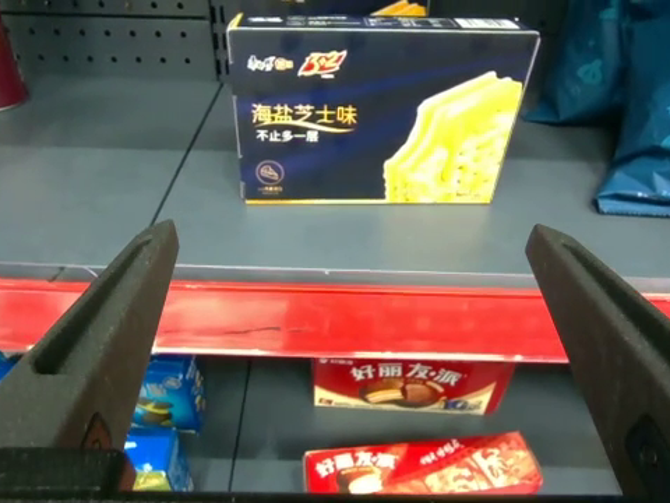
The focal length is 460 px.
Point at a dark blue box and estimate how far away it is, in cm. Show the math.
Location: (374, 112)
Edges: (233, 106), (520, 104)
Apparent size = sqrt((520 - 233)^2 + (106 - 104)^2) = 287 px
True size ≈ 15.7 cm
Depth = focal length * true size / apparent size = 460 * 15.7 / 287 = 25.2 cm
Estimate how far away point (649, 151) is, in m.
0.281
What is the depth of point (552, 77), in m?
0.385
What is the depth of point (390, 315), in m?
0.239
